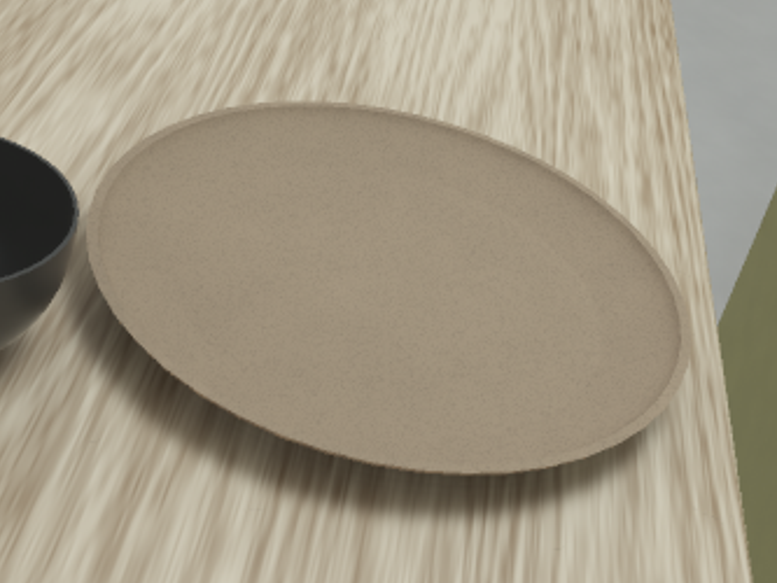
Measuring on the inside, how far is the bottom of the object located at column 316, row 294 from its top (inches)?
0.6
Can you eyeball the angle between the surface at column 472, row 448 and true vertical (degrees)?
69
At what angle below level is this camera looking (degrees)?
35
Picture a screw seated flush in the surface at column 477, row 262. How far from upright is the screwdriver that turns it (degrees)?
0
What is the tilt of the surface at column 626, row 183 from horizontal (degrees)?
0
